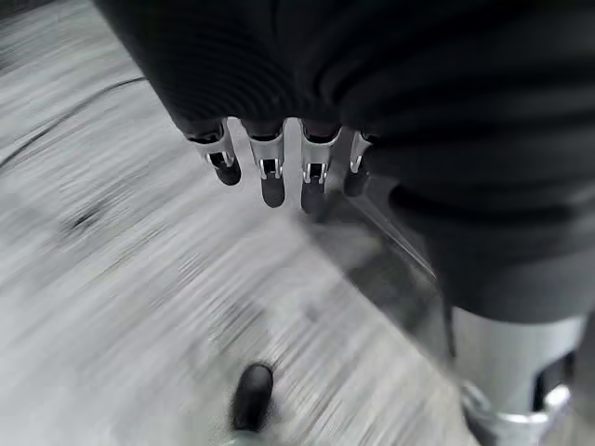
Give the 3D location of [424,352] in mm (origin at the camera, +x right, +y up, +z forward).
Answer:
(265, -249, 642)

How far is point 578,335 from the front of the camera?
80mm

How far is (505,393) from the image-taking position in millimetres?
134

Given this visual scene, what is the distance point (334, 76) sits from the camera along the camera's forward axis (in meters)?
0.063

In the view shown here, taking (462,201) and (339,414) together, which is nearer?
(462,201)

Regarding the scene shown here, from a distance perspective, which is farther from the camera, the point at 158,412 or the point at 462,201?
the point at 158,412

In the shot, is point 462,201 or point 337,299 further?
point 337,299

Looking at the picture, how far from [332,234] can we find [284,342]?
0.863 feet

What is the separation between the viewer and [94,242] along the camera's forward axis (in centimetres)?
59.5

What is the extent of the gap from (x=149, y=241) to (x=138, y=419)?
1.093ft

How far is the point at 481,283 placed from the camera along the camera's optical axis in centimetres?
7.6

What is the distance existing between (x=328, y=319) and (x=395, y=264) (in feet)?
0.689

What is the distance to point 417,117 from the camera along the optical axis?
6.1 centimetres

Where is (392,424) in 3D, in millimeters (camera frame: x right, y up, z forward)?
(179, -374, 589)

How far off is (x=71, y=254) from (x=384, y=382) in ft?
2.258

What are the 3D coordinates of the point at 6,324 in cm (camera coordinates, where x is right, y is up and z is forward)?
(-54.3, -15.6, 52.6)

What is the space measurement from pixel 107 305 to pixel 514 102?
67.7 centimetres

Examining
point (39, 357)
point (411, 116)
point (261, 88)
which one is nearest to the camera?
point (411, 116)

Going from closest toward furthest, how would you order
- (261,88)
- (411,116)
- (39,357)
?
(411,116) → (261,88) → (39,357)

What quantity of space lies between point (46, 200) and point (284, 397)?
2.064 ft

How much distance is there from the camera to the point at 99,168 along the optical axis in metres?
0.638

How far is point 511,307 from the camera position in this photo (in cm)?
7.6

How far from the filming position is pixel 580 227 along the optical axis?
84mm
